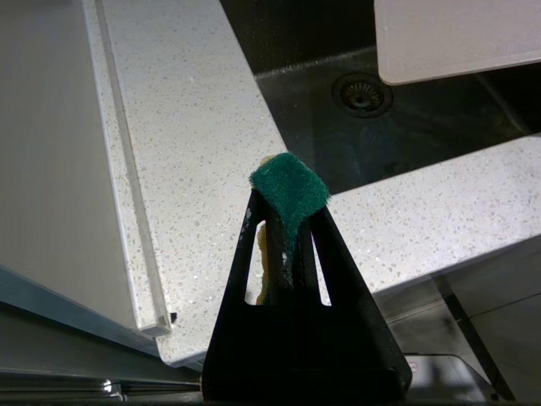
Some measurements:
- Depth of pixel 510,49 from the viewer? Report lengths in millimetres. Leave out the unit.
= 305
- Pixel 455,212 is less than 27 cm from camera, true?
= no
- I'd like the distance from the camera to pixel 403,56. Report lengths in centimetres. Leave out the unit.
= 32.9
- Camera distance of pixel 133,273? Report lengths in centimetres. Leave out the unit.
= 30.9
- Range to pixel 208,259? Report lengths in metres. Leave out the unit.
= 0.322
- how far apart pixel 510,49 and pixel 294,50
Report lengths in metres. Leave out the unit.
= 0.471
